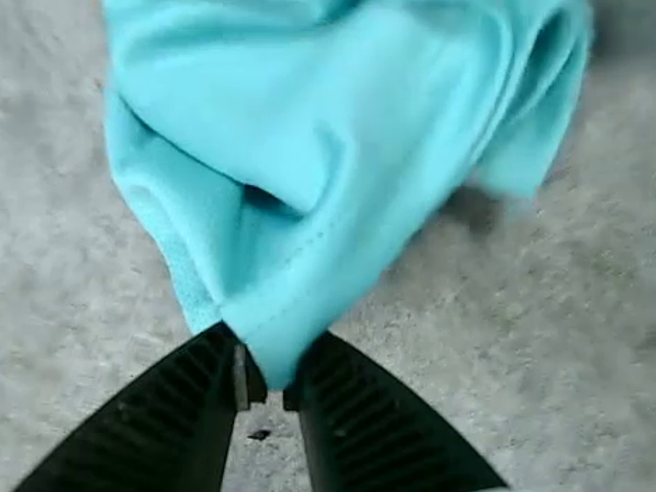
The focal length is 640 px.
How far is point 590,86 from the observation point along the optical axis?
0.171m

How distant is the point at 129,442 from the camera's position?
3.61 inches

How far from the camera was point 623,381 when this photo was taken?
0.637 feet

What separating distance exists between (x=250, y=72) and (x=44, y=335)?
10.4cm

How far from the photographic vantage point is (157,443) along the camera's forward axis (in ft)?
0.302

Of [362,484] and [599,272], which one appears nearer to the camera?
[362,484]

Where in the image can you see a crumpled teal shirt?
(341, 107)

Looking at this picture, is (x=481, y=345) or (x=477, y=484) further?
(x=481, y=345)

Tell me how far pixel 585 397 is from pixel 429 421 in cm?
11.7

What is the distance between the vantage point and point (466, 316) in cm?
18.8

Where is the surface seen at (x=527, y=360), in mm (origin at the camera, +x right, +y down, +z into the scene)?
(58, 34, 192)

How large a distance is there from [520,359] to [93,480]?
5.44 inches

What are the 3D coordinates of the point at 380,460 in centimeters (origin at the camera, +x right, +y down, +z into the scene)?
(0.7, 3.0, 9.0)

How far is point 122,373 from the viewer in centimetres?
18.9

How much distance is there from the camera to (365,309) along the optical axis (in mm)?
187

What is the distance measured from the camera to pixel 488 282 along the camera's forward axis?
185mm

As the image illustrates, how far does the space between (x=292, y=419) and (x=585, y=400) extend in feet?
0.286
